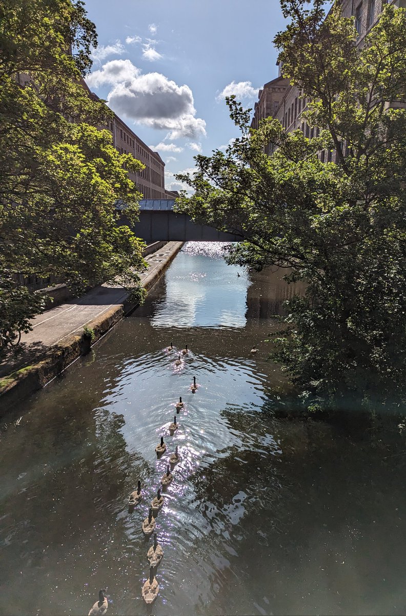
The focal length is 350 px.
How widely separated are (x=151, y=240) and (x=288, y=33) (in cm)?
2940

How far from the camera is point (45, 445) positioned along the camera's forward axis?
8.41 metres

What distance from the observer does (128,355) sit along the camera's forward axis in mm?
14453

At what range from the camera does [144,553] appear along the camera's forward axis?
18.3 feet

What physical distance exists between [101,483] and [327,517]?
436cm

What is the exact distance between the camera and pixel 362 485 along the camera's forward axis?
23.3ft

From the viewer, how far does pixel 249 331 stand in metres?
17.4

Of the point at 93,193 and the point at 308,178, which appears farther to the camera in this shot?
the point at 93,193

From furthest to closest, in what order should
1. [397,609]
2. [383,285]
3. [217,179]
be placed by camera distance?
1. [217,179]
2. [383,285]
3. [397,609]

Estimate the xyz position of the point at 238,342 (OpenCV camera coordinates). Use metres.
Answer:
(1.58, 1.56, 15.91)

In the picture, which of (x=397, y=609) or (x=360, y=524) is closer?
(x=397, y=609)

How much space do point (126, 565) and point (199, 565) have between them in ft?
3.62

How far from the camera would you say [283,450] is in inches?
325

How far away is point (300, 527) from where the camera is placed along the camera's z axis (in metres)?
6.12

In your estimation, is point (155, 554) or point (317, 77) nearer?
point (155, 554)

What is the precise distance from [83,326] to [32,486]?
8.91 m

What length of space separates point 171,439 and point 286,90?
6619cm

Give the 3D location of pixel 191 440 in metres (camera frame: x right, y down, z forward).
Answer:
(-0.27, 3.21, 8.57)

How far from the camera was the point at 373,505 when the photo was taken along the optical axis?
260 inches

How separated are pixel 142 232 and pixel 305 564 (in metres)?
34.5

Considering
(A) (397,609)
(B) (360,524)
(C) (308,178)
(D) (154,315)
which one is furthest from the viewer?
(D) (154,315)

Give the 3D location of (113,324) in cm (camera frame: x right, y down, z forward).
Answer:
(-464, 86, 1833)

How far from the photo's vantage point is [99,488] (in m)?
6.98
